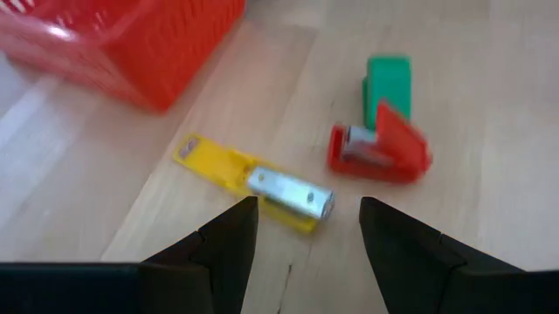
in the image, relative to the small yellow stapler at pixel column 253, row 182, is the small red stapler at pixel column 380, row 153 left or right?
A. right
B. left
A
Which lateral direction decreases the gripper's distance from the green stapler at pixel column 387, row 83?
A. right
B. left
A
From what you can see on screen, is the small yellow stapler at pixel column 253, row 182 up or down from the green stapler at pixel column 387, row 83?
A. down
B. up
A
